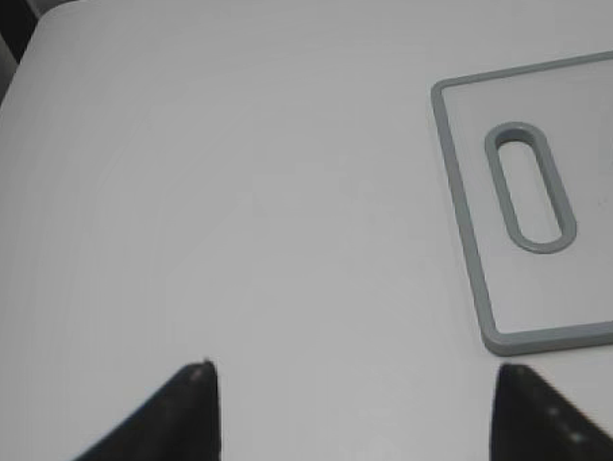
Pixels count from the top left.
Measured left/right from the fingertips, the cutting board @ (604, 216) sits 154 millimeters right.
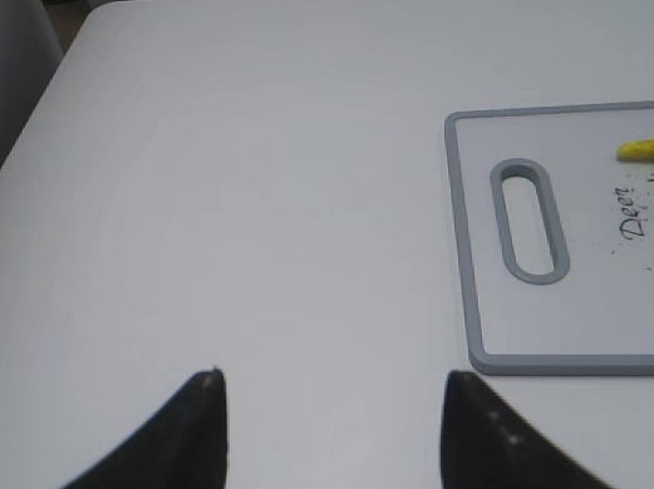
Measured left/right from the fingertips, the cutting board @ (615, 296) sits 175 millimeters right.
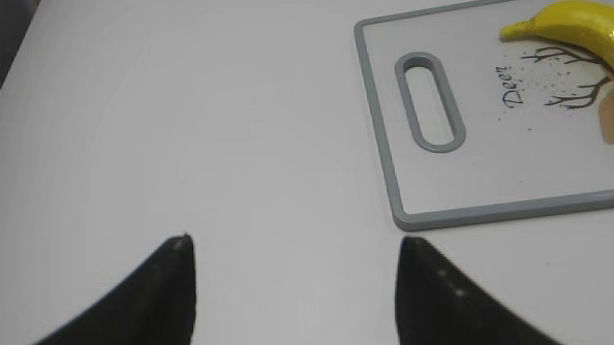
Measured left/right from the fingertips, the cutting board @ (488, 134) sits 153 millimeters right.
